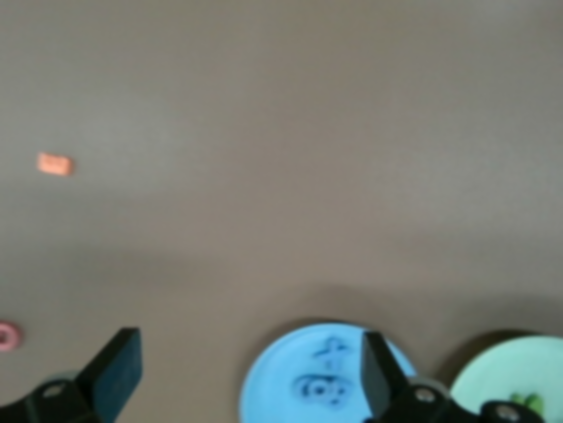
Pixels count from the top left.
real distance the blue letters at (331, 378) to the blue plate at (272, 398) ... 71 millimeters.
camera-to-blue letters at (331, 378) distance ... 421 millimeters.
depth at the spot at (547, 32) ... 398 millimeters.
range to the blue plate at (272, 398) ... 426 millimeters.
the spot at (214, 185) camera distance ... 420 millimeters.
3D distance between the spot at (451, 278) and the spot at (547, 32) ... 280 millimeters.
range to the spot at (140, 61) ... 414 millimeters.
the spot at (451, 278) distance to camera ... 418 millimeters.
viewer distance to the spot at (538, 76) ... 401 millimeters.
